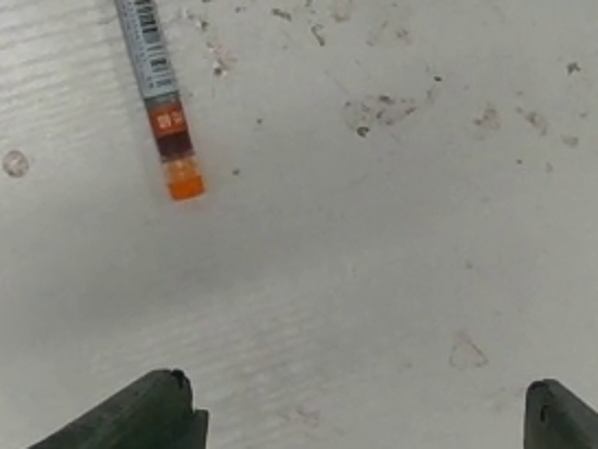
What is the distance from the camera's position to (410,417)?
291 mm

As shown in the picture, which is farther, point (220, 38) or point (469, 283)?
point (469, 283)

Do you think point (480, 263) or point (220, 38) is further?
point (480, 263)

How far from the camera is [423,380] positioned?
0.956ft

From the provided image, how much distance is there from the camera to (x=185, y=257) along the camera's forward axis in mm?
272

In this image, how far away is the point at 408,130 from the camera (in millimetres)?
283

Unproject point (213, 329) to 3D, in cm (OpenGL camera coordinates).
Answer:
(-2.4, -3.0, -27.5)

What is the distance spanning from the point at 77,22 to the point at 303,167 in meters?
0.072

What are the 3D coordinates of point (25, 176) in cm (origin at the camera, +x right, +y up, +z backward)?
(-7.2, 1.2, -26.1)

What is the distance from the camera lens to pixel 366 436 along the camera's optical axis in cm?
28.9

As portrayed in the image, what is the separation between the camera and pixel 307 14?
0.273 meters

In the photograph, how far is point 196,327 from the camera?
10.79 inches

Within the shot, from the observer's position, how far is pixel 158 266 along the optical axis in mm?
270

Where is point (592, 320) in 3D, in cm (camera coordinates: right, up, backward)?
(9.7, -3.2, -30.3)

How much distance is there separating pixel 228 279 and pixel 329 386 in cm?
4.5

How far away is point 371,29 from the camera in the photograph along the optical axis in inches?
10.93

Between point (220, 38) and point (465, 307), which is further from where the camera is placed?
point (465, 307)

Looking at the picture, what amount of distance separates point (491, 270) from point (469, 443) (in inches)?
2.21

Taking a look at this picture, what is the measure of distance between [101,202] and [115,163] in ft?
0.037

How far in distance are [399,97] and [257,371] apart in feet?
0.298
